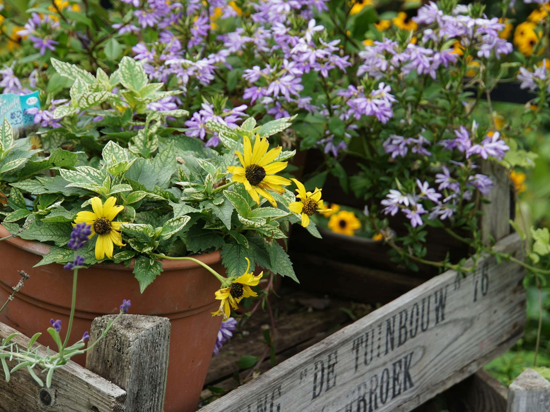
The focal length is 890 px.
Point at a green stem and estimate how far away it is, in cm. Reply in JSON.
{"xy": [72, 305], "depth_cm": 80.2}
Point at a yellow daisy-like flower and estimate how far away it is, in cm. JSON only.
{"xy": [259, 170], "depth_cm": 89.2}
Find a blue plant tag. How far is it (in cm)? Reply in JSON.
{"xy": [15, 111], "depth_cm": 104.4}
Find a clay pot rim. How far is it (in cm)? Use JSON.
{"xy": [45, 248], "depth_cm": 90.5}
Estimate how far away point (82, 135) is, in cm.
103.7
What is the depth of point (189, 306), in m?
0.95
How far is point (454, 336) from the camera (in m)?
1.27
